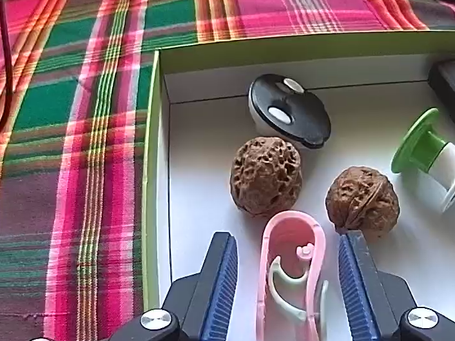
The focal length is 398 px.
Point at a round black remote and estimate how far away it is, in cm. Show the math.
Pixel: (288, 110)
Edge pixels: (249, 87), (331, 131)
Apparent size = √((331 − 249)² + (131 − 87)²) = 93 px
Real size ≈ 4.1 cm
Depth = focal length × real size / apparent size = 398 × 4.1 / 93 = 17.5 cm
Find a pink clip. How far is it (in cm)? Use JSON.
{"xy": [291, 284], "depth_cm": 12.4}
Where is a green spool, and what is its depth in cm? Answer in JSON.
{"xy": [430, 153], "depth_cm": 15.5}
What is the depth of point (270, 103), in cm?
16.6
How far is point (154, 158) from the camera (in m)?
0.14
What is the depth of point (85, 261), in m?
0.14
